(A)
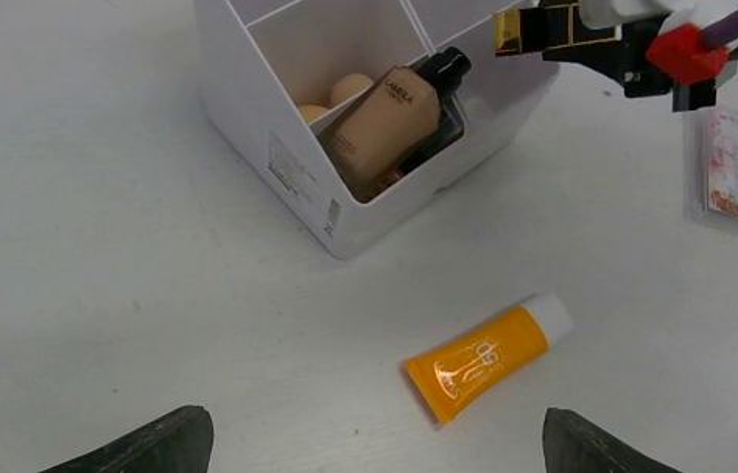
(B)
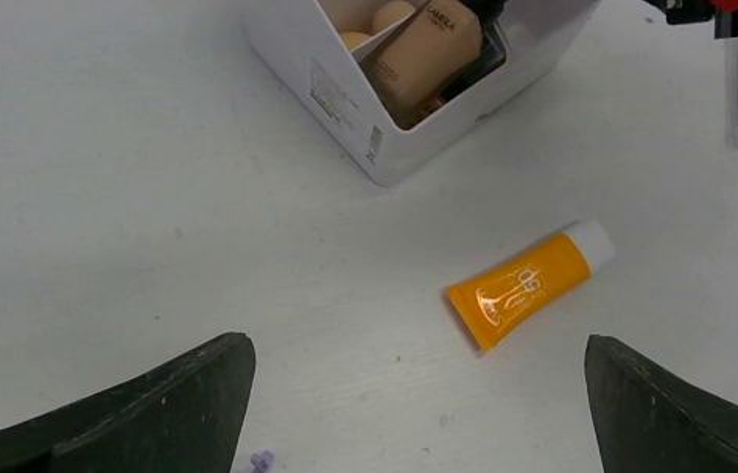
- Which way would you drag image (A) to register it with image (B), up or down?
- up
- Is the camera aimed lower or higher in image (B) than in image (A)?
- lower
